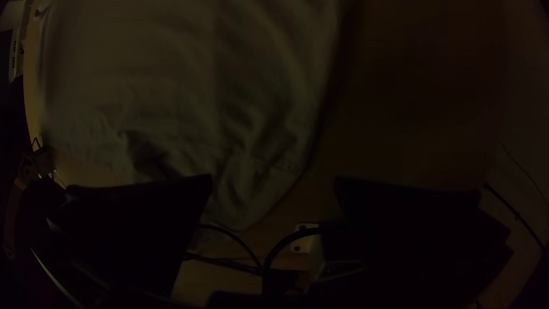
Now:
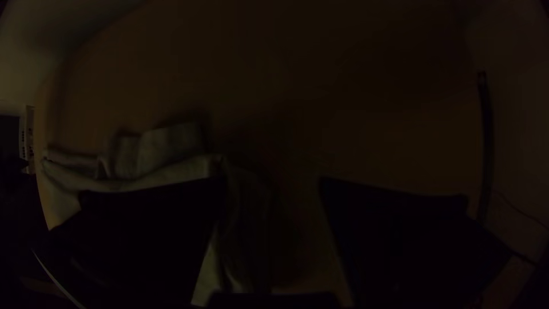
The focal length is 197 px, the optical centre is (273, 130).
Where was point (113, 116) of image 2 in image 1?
out of view
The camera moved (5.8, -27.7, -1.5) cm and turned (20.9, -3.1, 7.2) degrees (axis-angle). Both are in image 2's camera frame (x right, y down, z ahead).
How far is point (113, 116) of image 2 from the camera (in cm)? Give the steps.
Match in image 1: out of view, so can't triangulate
Depth: about 20.4 cm
